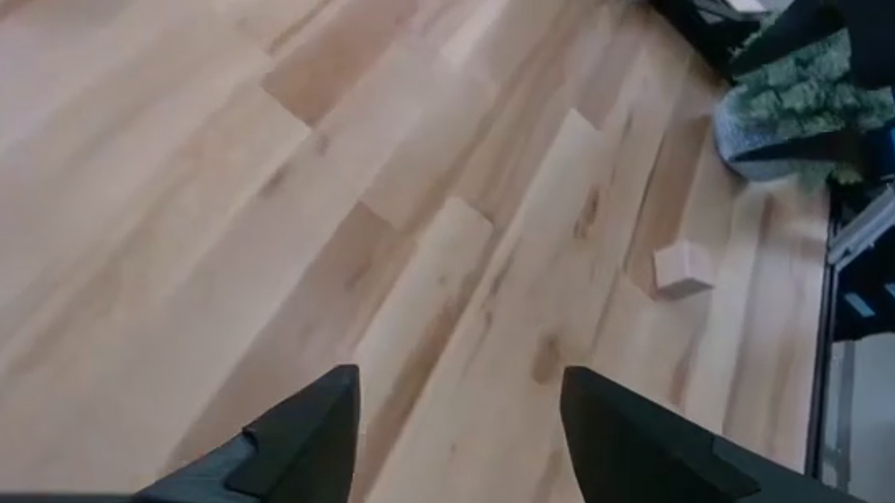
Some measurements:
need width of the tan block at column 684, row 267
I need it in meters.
0.039
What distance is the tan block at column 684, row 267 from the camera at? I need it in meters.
0.381
